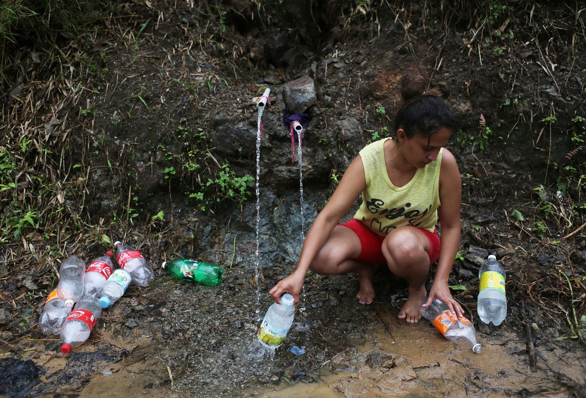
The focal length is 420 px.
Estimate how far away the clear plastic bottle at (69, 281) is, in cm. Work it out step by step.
Endpoints: (74, 255), (67, 307)
Physical size ≈ 38.7 cm
Size in pixels = √((74 - 67)² + (307 - 255)²) = 52 px
Depth = focal length · physical size / size in pixels = 420 · 38.7 / 52 = 312.6 cm
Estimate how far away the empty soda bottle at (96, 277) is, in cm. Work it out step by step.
Endpoints: (110, 250), (85, 296)
Physical size ≈ 37.8 cm
Size in pixels = √((110 - 85)² + (296 - 250)²) = 52 px
Depth = focal length · physical size / size in pixels = 420 · 37.8 / 52 = 305.3 cm
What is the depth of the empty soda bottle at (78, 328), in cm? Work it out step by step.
Endpoints: (93, 297), (64, 353)
Physical size ≈ 38.5 cm
Size in pixels = √((93 - 64)² + (353 - 297)²) = 63 px
Depth = focal length · physical size / size in pixels = 420 · 38.5 / 63 = 256.7 cm
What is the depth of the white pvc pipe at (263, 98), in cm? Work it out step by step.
Endpoints: (265, 89), (265, 105)
Physical size ≈ 14.8 cm
Size in pixels = 105 - 89 = 16 px
Depth = focal length · physical size / size in pixels = 420 · 14.8 / 16 = 388.5 cm
